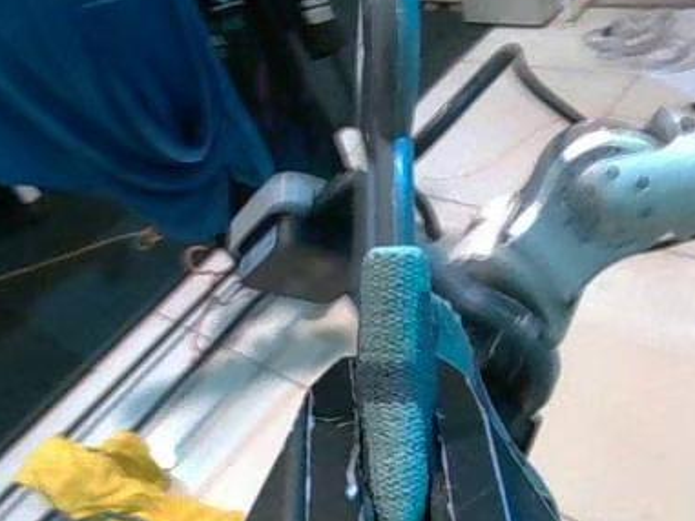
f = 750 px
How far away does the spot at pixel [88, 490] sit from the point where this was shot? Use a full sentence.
The spot at pixel [88, 490] has a depth from the camera of 99.3 centimetres.
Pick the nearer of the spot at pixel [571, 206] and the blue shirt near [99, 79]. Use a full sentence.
Of the spot at pixel [571, 206] and the blue shirt near [99, 79], the shallower in depth is the spot at pixel [571, 206].
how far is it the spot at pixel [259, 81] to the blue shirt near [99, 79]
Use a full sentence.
In the real scene, the spot at pixel [259, 81] and the blue shirt near [99, 79] are separated by 22.7 centimetres, point to point.
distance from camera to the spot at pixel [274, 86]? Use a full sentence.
Seen from the camera, the spot at pixel [274, 86] lies at a depth of 106.8 centimetres.
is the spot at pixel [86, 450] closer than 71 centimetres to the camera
no
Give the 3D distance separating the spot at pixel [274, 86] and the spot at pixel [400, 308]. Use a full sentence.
The estimated distance from the spot at pixel [400, 308] to the spot at pixel [274, 86] is 102.8 centimetres.
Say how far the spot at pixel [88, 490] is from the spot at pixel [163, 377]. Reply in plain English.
Straight-line distance, the spot at pixel [88, 490] to the spot at pixel [163, 377]: 27.1 centimetres.
